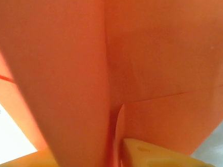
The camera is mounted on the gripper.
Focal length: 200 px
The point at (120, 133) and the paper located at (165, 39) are 4.6 centimeters apart.
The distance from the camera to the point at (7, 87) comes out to 8.9 centimeters.
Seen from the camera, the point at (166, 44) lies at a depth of 8.3 centimeters.
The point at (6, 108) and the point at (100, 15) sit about 6.2 centimeters from each other.
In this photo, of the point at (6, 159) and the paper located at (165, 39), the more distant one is the point at (6, 159).
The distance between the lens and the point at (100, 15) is 7.6 centimeters.
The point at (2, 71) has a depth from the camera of 8.5 centimeters.
